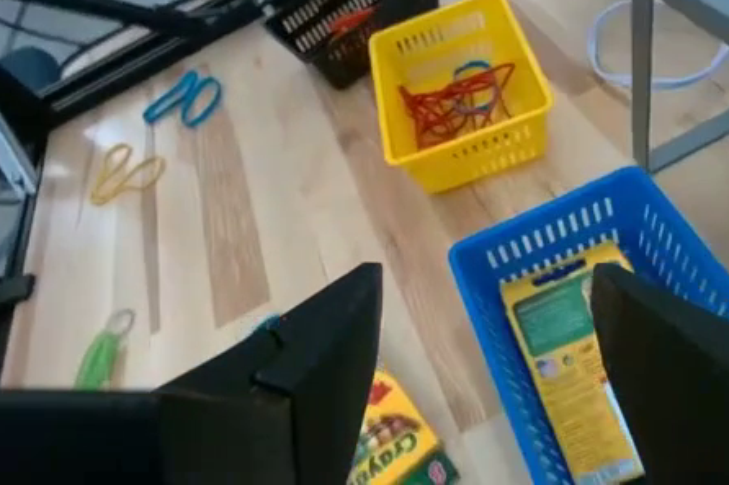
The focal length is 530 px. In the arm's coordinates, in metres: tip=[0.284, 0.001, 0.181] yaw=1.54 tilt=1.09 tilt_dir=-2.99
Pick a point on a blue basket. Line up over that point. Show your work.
Blue basket: pixel (620, 209)
Going straight down, the gripper lands at: (583, 473)
Offset right in the picture ≈ 0.043 m
Offset up in the picture ≈ 0.126 m
Picture right, in the arm's axes = (cos(yaw), sin(yaw)) = (cos(1.54), sin(1.54)) = (0.031, 1.000)
Picture up, in the arm's axes = (-sin(yaw), cos(yaw)) = (-1.000, 0.031)
Move = offset right × picture right + offset up × picture up = 0.043 × (0.031, 1.000) + 0.126 × (-1.000, 0.031) = (-0.125, 0.047) m
Goal = tip + move = (0.284, 0.001) + (-0.125, 0.047) = (0.159, 0.048) m
Length of the move = √((-0.125)² + 0.047²) = 0.134 m
Lined up to begin with (within 0.02 m)? 0.134 ≥ 0.02, so no
